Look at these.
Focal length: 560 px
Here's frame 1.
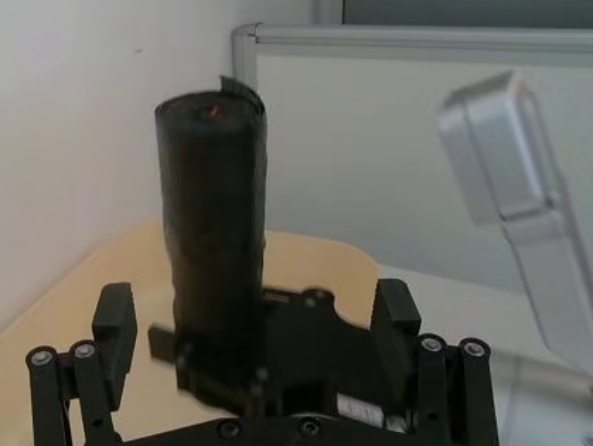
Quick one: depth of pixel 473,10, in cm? Approximately 107.1 centimetres.
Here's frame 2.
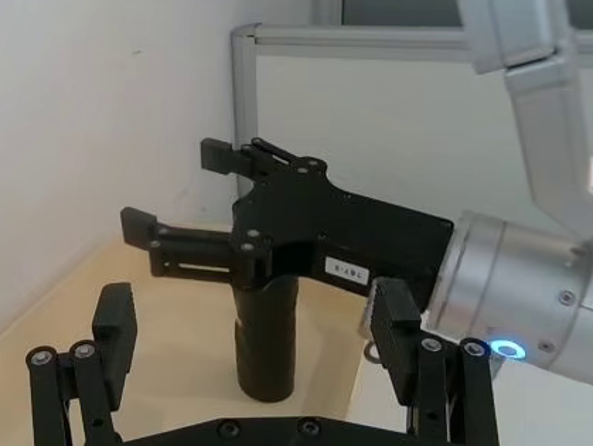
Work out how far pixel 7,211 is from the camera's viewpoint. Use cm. About 36.4 centimetres from the camera.
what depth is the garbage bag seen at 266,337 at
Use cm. That's 39.6 centimetres.
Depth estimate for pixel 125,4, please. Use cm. Pixel 125,4 sits about 46.5 centimetres away.
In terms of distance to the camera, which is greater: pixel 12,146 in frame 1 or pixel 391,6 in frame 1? My answer is pixel 391,6 in frame 1.
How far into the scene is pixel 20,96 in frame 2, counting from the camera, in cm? Depth: 35.6 centimetres.
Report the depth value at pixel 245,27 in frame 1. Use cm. Close to 77.3 centimetres.
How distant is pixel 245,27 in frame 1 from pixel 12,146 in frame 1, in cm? Best guess: 43.7 centimetres.
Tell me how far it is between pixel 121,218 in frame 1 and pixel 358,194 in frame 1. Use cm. Straight line: 36.2 centimetres.
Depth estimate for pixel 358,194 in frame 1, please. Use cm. Estimated at 81.6 centimetres.
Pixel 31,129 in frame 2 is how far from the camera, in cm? About 37.2 centimetres from the camera.
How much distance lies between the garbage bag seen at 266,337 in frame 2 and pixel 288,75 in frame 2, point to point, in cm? 47.7 centimetres
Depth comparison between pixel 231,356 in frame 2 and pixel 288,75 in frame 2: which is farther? Pixel 288,75 in frame 2 is deeper.
